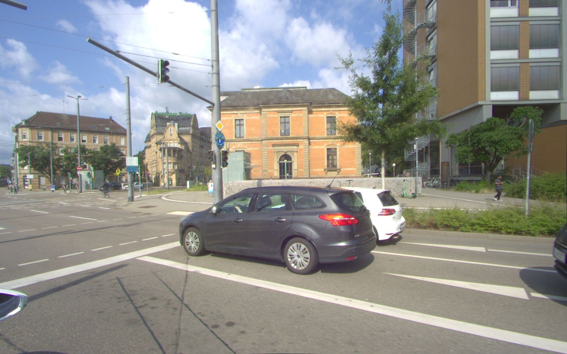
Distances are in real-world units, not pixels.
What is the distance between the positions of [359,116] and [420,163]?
29655 mm

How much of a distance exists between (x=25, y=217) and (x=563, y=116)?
40.2 meters

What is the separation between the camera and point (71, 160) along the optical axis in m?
71.1

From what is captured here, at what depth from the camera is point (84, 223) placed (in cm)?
1217

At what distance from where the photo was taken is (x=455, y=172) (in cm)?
3167

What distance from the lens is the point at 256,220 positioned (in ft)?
17.6

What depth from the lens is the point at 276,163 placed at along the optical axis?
38.3 meters

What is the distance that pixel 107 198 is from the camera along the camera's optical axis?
29.7 m

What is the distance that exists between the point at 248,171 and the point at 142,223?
20597mm

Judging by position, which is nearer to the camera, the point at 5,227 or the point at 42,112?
the point at 5,227

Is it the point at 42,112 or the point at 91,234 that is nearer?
the point at 91,234

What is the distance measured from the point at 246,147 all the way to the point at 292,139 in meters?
6.39

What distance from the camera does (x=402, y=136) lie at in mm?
9332

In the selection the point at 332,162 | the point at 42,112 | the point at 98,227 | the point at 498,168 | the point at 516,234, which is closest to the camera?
the point at 516,234

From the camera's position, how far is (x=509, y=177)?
26.1 m

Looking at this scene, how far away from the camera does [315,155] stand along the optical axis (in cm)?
3884

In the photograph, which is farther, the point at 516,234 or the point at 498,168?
the point at 498,168

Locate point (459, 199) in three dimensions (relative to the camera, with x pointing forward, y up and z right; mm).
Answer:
(19032, -1072, 11553)

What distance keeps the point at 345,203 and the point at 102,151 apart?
86743 millimetres

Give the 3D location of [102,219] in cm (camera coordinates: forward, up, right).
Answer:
(1347, -167, -841)

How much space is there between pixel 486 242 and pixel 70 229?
1337cm

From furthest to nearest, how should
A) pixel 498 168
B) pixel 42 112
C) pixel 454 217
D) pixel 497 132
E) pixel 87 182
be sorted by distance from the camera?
1. pixel 42 112
2. pixel 87 182
3. pixel 498 168
4. pixel 497 132
5. pixel 454 217

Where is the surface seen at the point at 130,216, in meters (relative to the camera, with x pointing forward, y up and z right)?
(14.79, -1.67, -7.80)
